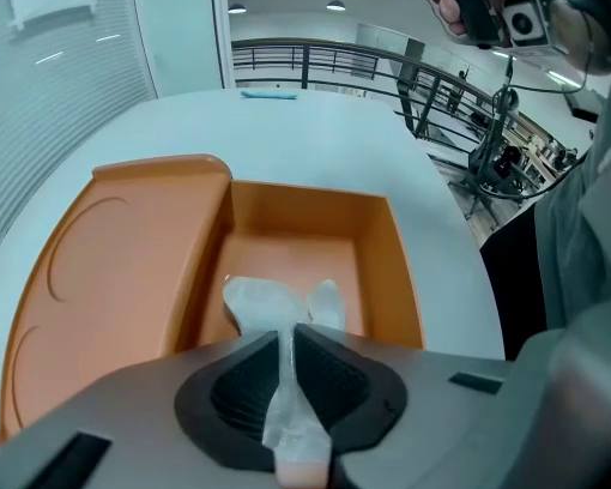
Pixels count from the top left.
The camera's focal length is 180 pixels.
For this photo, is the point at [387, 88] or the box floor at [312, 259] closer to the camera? Pretty sure it's the box floor at [312, 259].
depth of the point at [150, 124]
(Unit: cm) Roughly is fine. Approximately 31cm.
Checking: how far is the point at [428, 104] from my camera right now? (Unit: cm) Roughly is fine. It's about 128cm away.
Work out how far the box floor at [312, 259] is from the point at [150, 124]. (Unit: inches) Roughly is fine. Straight line: 21in.
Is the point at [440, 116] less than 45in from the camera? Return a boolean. False
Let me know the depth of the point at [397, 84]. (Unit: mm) Its depth is about 2202mm.
